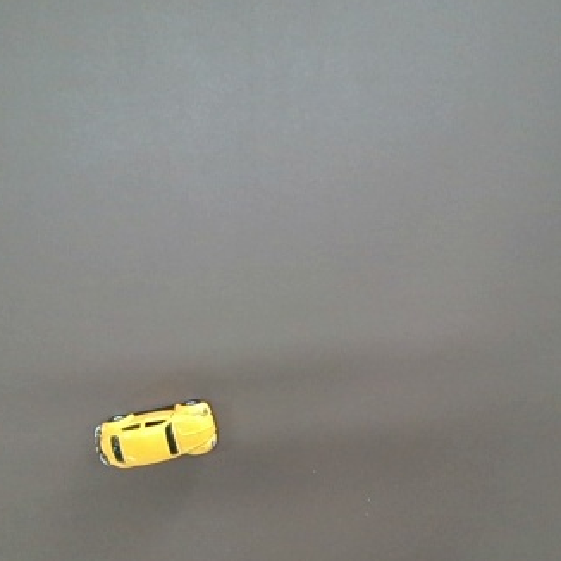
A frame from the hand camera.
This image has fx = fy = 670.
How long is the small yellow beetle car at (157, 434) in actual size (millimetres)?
About 111 millimetres.

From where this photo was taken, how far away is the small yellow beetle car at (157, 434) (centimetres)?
Depth: 59.5 centimetres.

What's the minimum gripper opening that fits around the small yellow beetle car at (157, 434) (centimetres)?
Maybe 4.8 centimetres.

